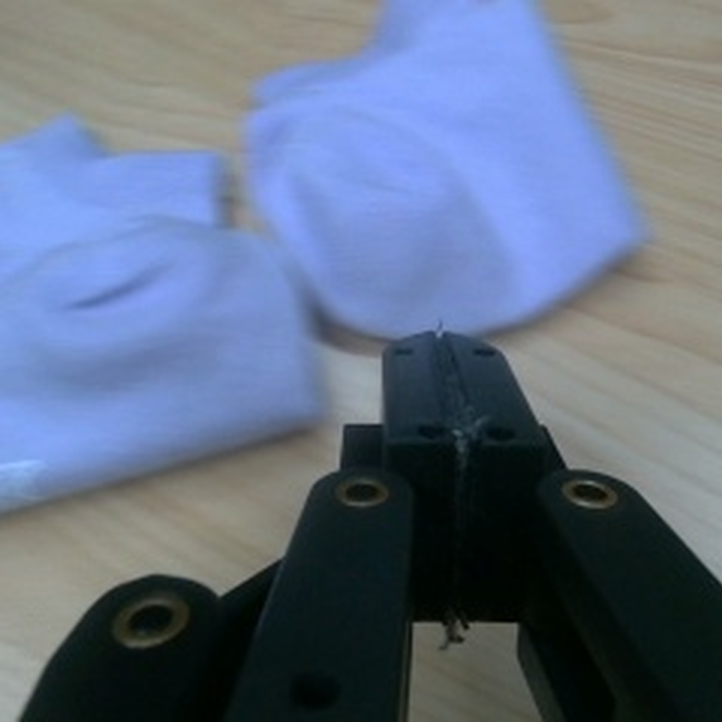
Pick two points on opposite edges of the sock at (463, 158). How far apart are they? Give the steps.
Real span ≈ 8.4 cm
Edges: (290, 249), (575, 100)
Span in the image = √((575 − 290)² + (249 − 100)²) = 322 px
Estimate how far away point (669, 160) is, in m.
0.179
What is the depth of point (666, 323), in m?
0.154
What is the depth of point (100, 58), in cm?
21.2
